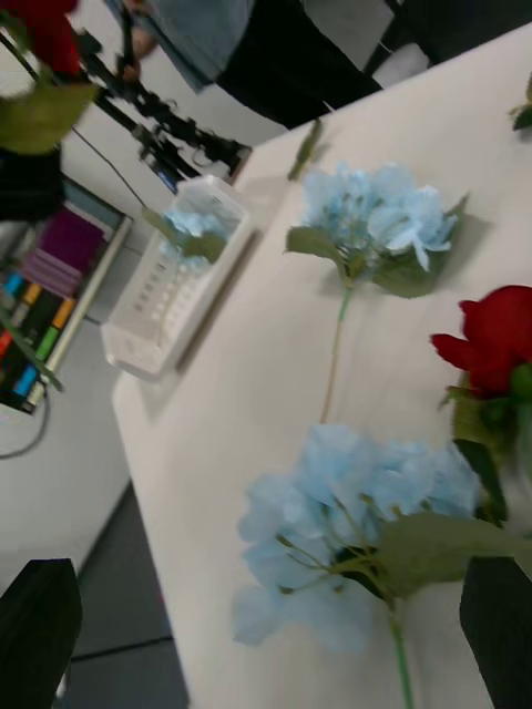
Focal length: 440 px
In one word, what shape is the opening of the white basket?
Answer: rectangular
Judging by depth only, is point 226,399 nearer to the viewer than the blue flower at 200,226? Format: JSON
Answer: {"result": true}
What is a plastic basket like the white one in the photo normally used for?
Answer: holding or storing items
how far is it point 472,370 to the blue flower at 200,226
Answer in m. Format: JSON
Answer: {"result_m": 0.678}
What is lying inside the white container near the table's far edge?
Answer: a light blue flower
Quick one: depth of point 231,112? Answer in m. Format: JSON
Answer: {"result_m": 2.418}
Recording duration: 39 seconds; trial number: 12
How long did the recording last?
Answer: 39 seconds
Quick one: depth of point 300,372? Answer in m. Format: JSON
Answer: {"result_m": 0.483}
